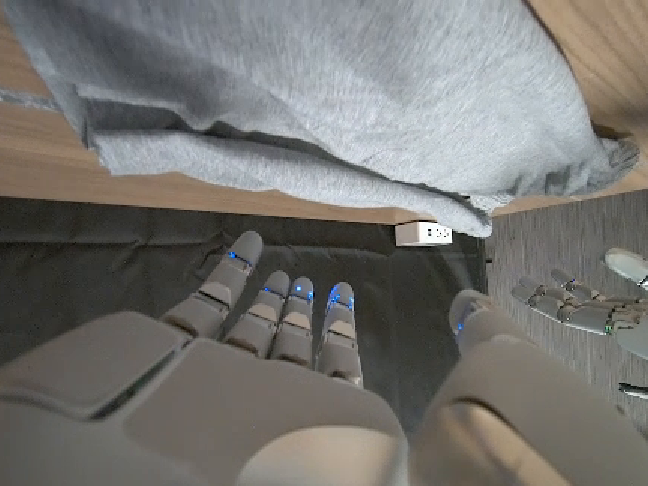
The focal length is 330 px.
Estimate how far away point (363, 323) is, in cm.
72.2
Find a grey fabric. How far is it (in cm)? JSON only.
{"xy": [339, 102], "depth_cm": 18.0}
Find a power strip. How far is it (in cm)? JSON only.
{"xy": [423, 233], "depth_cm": 76.8}
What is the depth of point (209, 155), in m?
0.231
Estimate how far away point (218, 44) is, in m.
0.144
